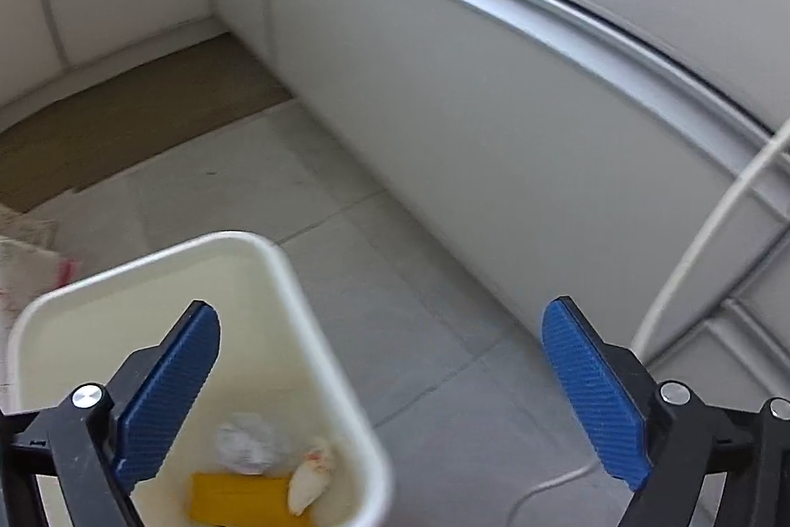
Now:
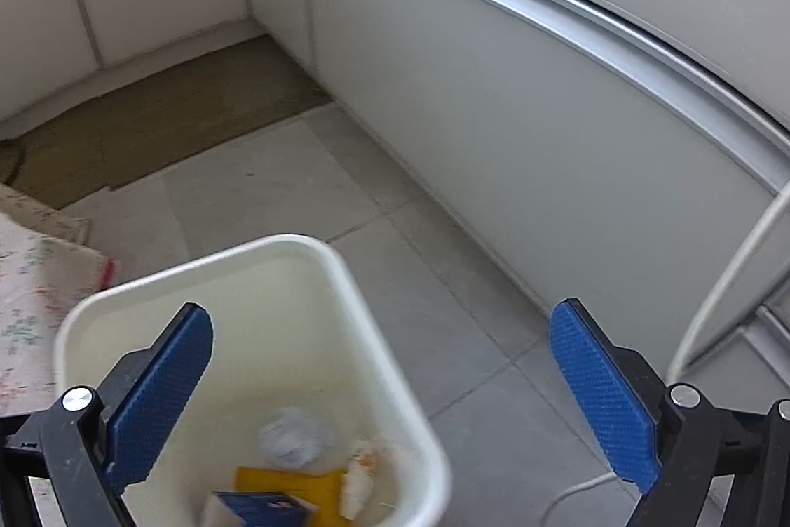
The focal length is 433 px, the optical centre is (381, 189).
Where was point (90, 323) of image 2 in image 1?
[44, 324]
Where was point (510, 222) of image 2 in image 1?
[466, 216]
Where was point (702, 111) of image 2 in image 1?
[657, 96]
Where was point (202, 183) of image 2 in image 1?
[164, 183]
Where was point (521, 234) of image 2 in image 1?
[477, 228]
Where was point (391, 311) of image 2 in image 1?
[351, 308]
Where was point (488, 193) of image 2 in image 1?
[443, 186]
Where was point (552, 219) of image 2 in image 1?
[507, 211]
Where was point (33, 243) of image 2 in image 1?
out of view
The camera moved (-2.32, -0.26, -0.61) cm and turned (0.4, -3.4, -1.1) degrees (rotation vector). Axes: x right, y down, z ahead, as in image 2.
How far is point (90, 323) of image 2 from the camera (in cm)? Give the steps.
Same point in image 1: (44, 324)
Lens distortion: too large to triangulate
Estimated depth ≈ 25.5 cm
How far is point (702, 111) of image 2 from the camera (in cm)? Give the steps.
Same point in image 1: (657, 96)
Lens distortion: too large to triangulate
Estimated depth ≈ 21.7 cm
